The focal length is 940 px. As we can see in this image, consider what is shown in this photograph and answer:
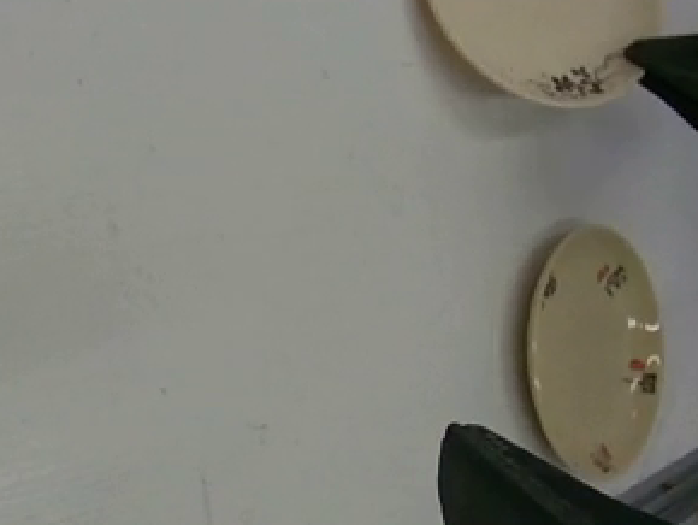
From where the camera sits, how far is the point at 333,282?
1.423 feet

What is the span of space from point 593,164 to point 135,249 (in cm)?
34.7

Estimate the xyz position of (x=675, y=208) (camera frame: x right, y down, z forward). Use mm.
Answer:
(218, -35, 689)

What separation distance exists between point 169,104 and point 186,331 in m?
0.090

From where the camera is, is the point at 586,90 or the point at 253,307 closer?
the point at 253,307

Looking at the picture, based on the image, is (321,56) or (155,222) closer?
(155,222)

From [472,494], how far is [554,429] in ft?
1.389

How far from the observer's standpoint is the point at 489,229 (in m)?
0.527

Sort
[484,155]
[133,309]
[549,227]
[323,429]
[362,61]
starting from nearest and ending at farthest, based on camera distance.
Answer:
[133,309]
[323,429]
[362,61]
[484,155]
[549,227]

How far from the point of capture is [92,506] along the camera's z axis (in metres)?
0.331

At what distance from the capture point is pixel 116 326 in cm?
34.5

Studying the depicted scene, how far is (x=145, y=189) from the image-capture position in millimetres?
359

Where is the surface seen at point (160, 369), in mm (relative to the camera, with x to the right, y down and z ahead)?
(-73, 41, 358)

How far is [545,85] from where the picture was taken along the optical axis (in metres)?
0.554

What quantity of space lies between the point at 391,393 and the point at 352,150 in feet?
0.382

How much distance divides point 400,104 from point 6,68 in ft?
0.702

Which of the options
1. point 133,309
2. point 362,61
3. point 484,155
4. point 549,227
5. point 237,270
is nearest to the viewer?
point 133,309

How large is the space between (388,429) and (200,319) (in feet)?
0.414

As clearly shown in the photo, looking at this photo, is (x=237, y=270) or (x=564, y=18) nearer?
(x=237, y=270)

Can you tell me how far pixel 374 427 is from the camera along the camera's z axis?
447 millimetres

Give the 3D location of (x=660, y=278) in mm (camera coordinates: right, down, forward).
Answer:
(205, 12, 671)

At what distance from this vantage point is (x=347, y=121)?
448 mm

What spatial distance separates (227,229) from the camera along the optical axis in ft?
1.275
